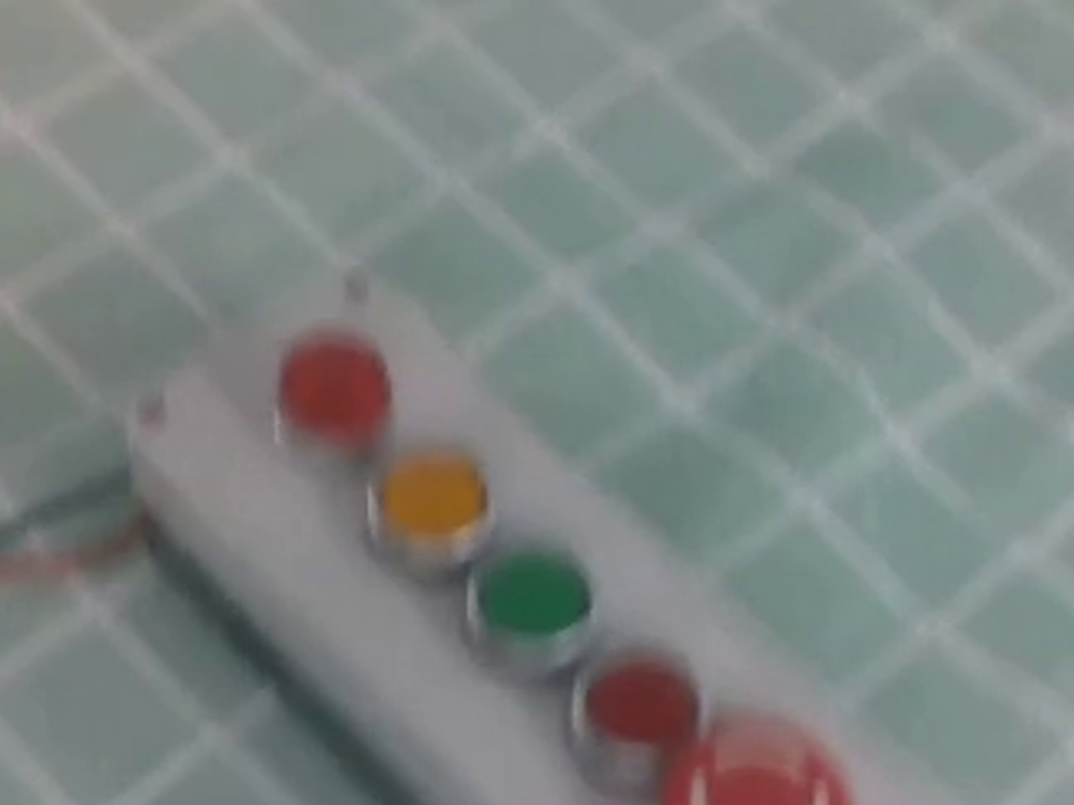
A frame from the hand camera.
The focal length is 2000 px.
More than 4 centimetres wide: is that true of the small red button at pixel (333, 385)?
nope
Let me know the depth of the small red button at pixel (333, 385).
~477 millimetres
